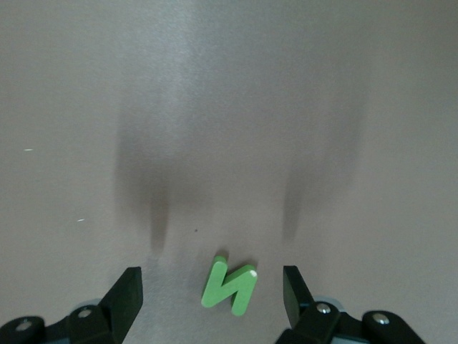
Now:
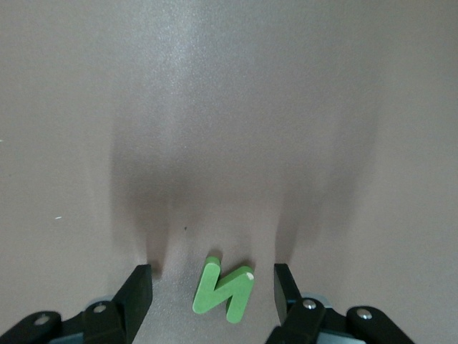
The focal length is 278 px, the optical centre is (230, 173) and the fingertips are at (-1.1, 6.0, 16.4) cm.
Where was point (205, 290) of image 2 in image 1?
[213, 286]
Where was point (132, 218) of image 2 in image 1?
[136, 218]
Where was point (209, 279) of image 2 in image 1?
[217, 276]
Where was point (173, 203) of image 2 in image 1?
[179, 206]
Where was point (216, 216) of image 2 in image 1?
[222, 218]
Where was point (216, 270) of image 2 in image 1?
[223, 268]
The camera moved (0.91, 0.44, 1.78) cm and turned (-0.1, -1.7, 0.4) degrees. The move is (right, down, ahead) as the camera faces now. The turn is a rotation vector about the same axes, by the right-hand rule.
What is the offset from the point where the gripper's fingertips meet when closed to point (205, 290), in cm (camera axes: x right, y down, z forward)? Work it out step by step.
Match in image 1: (213, 286)
Lens distortion: small
Without the rotation = (213, 286) rotated by (0.1, 1.7, -0.4) degrees = (222, 285)
Shift in x = 222 - 205 = 17 px
Pixels from centre = 222 - 230 = -8 px
Depth = (focal length * move right - pixels from centre * move ahead) / shift = (278 * 0.91 - (-8) * 1.78) / 17 = (252.98 - (-14.24)) / 17 = 267.22 / 17 = 15.7 cm
Right of the camera = (x - centre x) * depth / focal length = (205 - 230) * 15.7 / 278 = -1.4 cm
Down from the camera = (y - centre y) * depth / focal length = (290 - 173) * 15.7 / 278 = 6.6 cm
From the fingertips = (right, down, depth) - fingertips = (-1.4, 6.6, 15.7) - (-1.1, 6.0, 16.4) = (-0.3, 0.6, -0.7) cm
Between the fingers? yes
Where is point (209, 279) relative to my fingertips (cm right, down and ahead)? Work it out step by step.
Match in image 1: (217, 276)
Lens distortion: small
Without the rotation = (217, 276) rotated by (0.1, 1.7, -0.4) degrees = (226, 275)
Shift in x = 226 - 209 = 17 px
Pixels from centre = 226 - 230 = -4 px
Depth = (focal length * move right - pixels from centre * move ahead) / shift = (278 * 0.91 - (-4) * 1.78) / 17 = (252.98 - (-7.12)) / 17 = 260.1 / 17 = 15.3 cm
Right of the camera = (x - centre x) * depth / focal length = (209 - 230) * 15.3 / 278 = -1.2 cm
Down from the camera = (y - centre y) * depth / focal length = (279 - 173) * 15.3 / 278 = 5.8 cm
From the fingertips = (right, down, depth) - fingertips = (-1.2, 5.8, 15.3) - (-1.1, 6.0, 16.4) = (-0.1, -0.2, -1.1) cm
Between the fingers? yes
